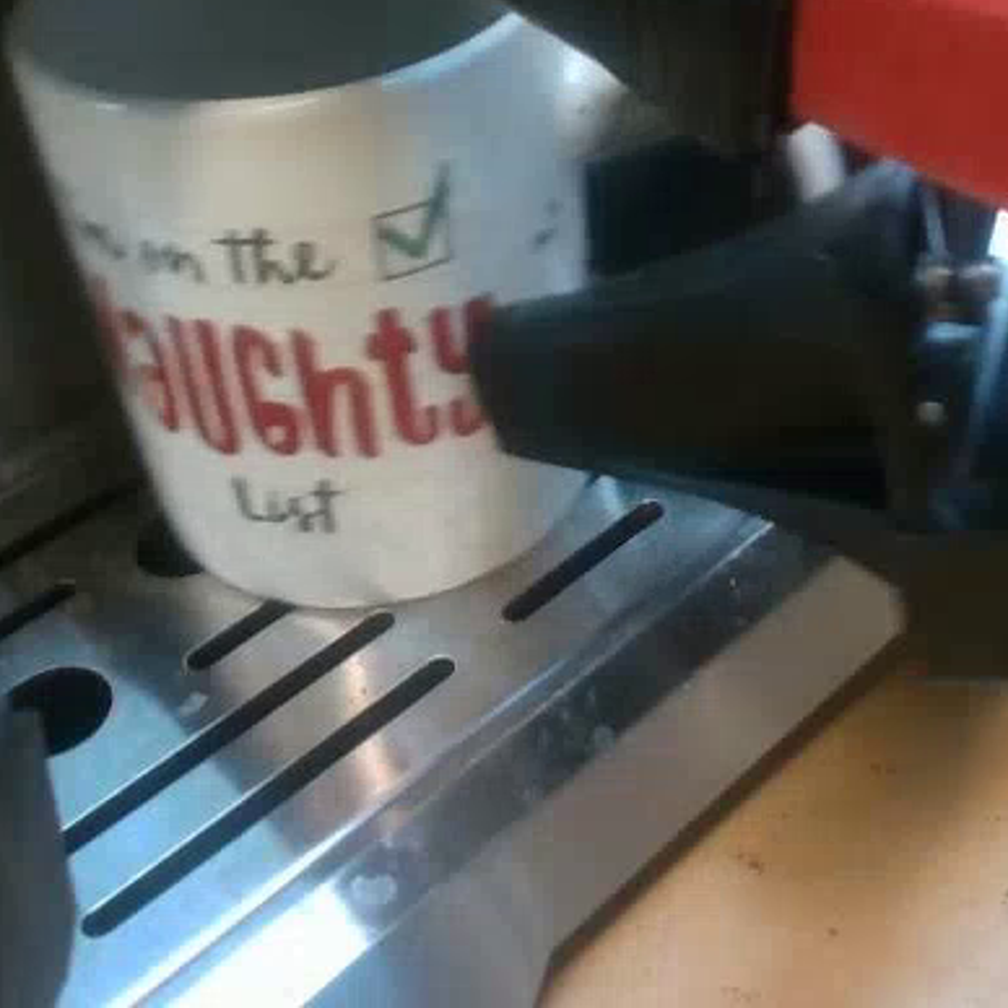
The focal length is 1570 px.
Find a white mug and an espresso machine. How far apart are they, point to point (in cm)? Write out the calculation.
White mug: at (302, 138), depth ≈ 20.8 cm
Espresso machine: at (383, 806), depth ≈ 23.2 cm
Gap across the image ≈ 9.4 cm
Depth gap = 23.2 − 20.8 = 2.4 cm
Total distance = √(gap across the image² + depth gap²) = √(9.4² + 2.4²) = 9.7 cm
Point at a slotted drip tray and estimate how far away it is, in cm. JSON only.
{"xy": [297, 793], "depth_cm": 23.4}
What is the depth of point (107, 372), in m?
0.30
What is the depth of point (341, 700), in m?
0.25
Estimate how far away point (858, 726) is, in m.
0.30
